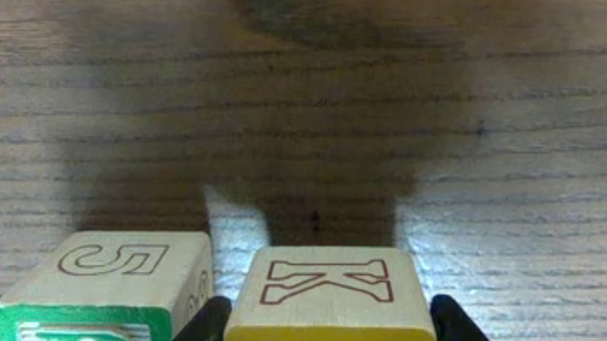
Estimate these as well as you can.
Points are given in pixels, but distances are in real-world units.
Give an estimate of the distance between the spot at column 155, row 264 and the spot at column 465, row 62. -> 0.071 m
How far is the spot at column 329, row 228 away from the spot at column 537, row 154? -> 0.045 m
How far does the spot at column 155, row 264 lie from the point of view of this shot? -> 0.107 m
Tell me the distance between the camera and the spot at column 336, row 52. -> 0.109 m
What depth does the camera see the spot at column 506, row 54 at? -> 0.107 m
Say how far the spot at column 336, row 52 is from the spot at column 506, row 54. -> 0.033 m
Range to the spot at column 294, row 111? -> 0.112 m
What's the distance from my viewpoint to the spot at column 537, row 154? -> 0.112 m
